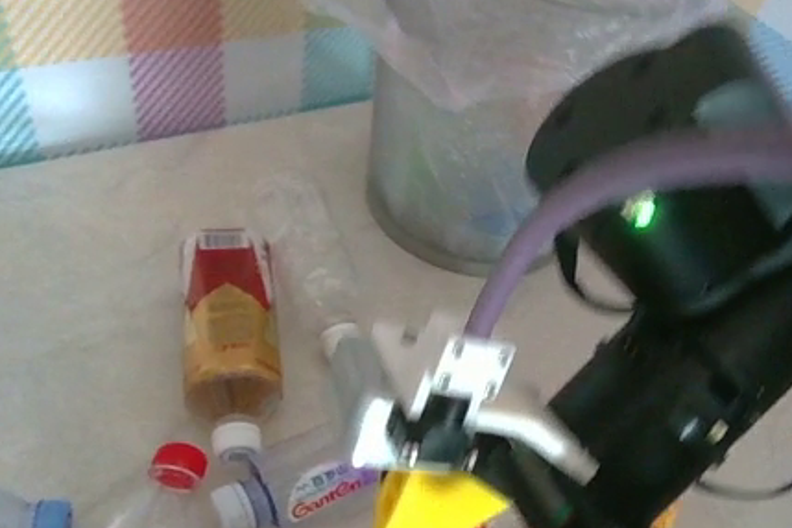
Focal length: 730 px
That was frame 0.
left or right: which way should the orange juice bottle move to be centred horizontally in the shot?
right

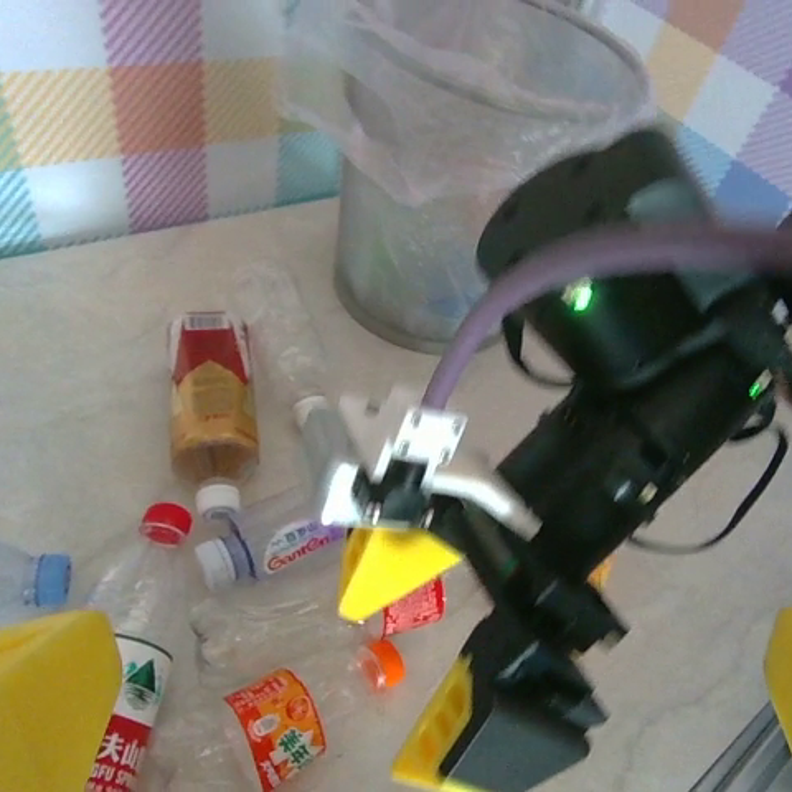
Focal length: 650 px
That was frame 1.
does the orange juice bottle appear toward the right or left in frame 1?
left

